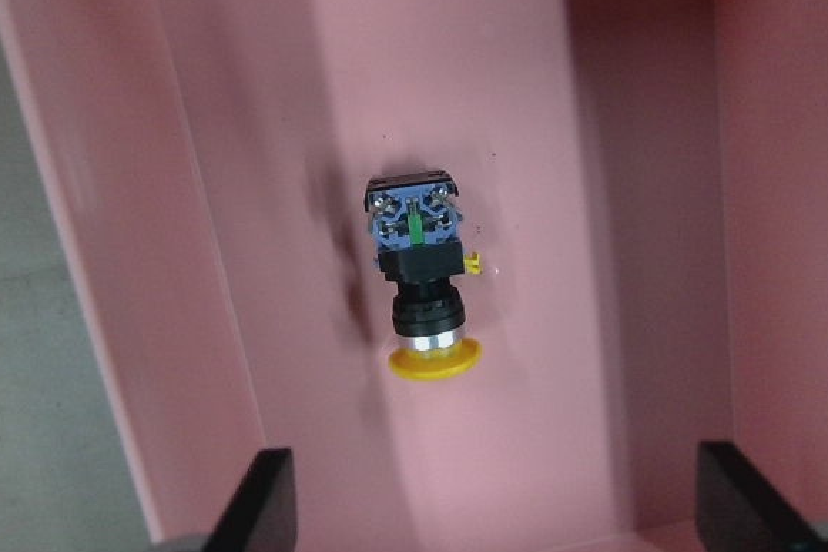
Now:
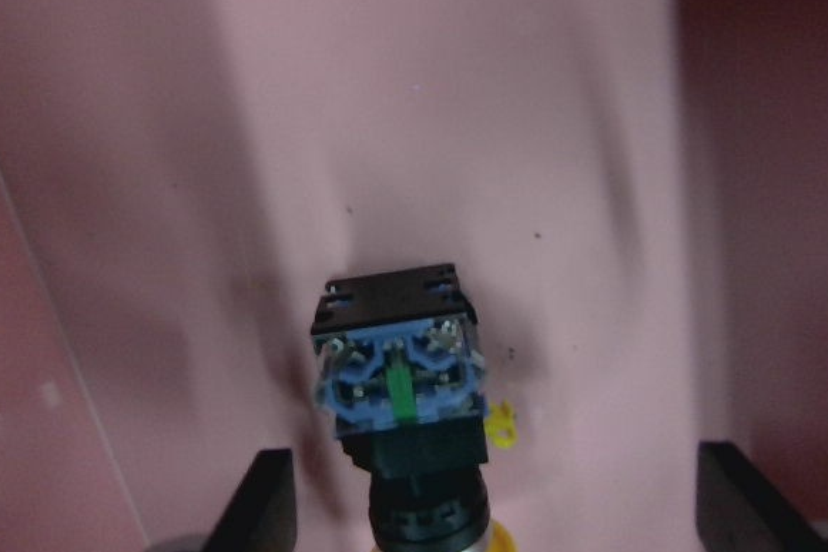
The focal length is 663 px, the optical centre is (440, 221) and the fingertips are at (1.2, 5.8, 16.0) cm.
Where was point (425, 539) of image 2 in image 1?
[427, 320]
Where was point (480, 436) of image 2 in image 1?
[460, 255]
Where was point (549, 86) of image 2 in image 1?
[500, 67]
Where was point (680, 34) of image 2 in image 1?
[572, 36]
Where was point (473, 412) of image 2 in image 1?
[456, 241]
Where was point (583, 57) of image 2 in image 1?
[519, 50]
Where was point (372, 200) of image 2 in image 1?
[398, 131]
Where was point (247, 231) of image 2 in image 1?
[324, 148]
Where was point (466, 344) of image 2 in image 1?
[453, 204]
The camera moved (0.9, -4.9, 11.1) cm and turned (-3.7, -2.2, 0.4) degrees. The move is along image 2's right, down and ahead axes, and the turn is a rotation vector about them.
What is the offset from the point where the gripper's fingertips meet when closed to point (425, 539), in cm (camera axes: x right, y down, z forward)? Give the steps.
In image 1: (427, 320)
Lens distortion: small
Corrected for the turn = (427, 320) rotated by (3.7, 2.2, -0.4) degrees = (453, 277)
Parallax in y = 277 - 539 = -262 px
Pixels from centre = 277 - 221 = 56 px
Depth = (focal length * move down - pixels from centre * move ahead) / parallax = (663 * (-4.9) - 56 * 11.1) / (-262) = (-3248.7 - 621.6) / (-262) = -3870.3 / (-262) = 14.8 cm
Right of the camera = (x - centre x) * depth / focal length = (425 - 440) * 14.8 / 663 = -0.3 cm
Down from the camera = (y - centre y) * depth / focal length = (539 - 221) * 14.8 / 663 = 7.1 cm
From the fingertips = (right, down, depth) - fingertips = (-0.3, 7.1, 14.8) - (1.2, 5.8, 16.0) = (-1.5, 1.3, -1.2) cm
Between the fingers? maybe
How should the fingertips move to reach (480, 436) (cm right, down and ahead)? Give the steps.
In image 1: (460, 255)
Lens distortion: small
Corrected for the turn = (460, 255) rotated by (3.7, 2.2, -0.4) degrees = (486, 212)
Parallax in y = 212 - 436 = -224 px
Pixels from centre = 212 - 221 = -9 px
Depth = (focal length * move down - pixels from centre * move ahead) / parallax = (663 * (-4.9) - (-9) * 11.1) / (-224) = (-3248.7 - (-99.9)) / (-224) = -3148.8 / (-224) = 14.1 cm
Right of the camera = (x - centre x) * depth / focal length = (480 - 440) * 14.1 / 663 = 0.9 cm
Down from the camera = (y - centre y) * depth / focal length = (436 - 221) * 14.1 / 663 = 4.6 cm
From the fingertips = (right, down, depth) - fingertips = (0.9, 4.6, 14.1) - (1.2, 5.8, 16.0) = (-0.3, -1.2, -1.9) cm
Between the fingers? maybe
